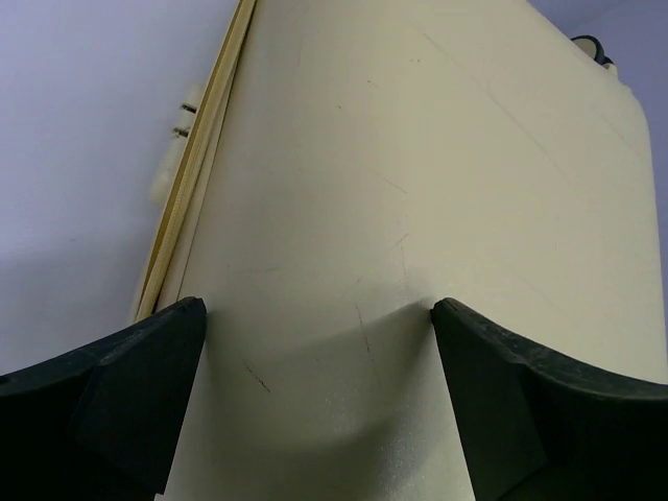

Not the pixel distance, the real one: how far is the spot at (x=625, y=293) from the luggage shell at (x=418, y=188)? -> 17.0 cm
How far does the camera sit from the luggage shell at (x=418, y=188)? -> 16.1 cm
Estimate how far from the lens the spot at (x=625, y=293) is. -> 24.0 cm
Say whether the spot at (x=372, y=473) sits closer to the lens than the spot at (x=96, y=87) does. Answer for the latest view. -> Yes
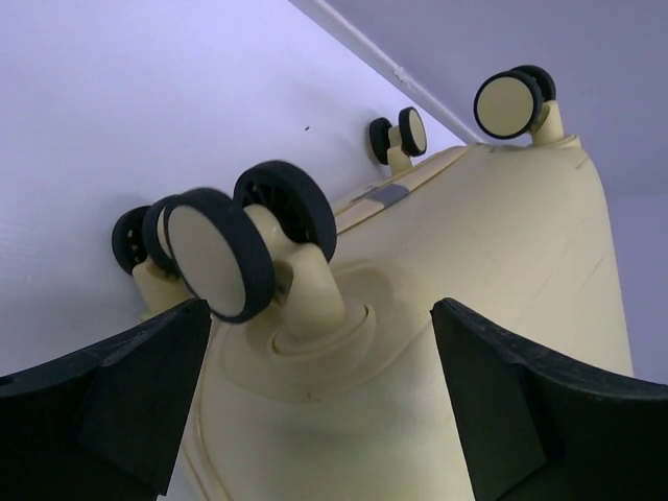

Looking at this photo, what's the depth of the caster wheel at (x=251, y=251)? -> 14.8 cm
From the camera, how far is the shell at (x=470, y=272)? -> 19.5 cm
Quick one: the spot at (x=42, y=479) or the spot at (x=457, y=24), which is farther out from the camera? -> The spot at (x=457, y=24)
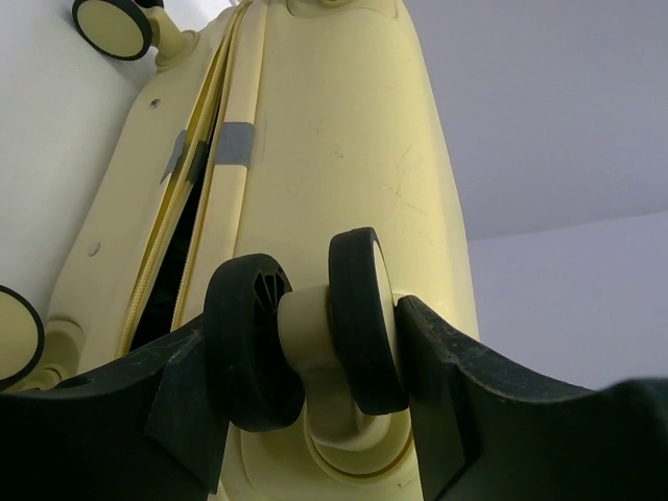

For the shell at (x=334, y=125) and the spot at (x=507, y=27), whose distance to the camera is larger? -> The spot at (x=507, y=27)
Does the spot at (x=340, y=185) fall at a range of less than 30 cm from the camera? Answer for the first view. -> Yes
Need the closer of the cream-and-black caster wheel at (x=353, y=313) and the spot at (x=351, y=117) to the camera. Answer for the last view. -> The cream-and-black caster wheel at (x=353, y=313)
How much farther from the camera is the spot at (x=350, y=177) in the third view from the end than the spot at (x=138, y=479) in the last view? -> 8.0 cm
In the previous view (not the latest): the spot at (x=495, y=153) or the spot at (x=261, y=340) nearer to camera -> The spot at (x=261, y=340)
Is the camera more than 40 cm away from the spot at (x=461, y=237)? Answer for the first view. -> No
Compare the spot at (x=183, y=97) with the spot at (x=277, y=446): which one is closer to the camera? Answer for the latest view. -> The spot at (x=277, y=446)
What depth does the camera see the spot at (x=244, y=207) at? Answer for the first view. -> 15.1 cm
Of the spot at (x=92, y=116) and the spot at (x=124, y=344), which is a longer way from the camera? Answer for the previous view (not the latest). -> The spot at (x=92, y=116)
